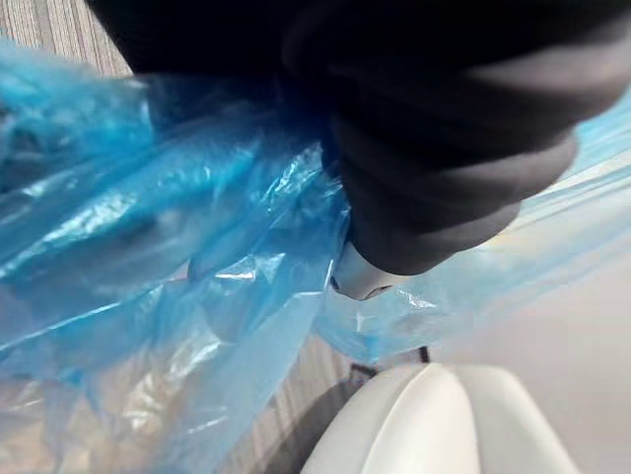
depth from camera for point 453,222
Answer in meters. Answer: 0.062 m
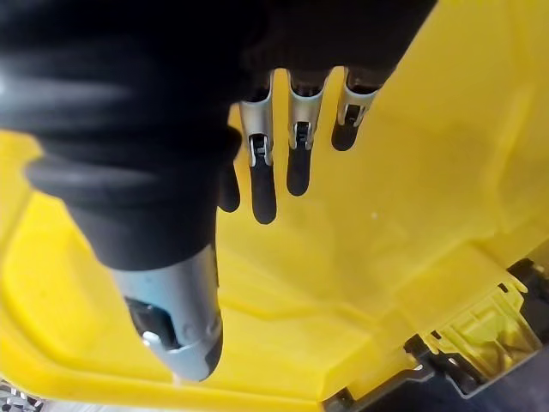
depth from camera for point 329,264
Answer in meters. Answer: 0.223 m
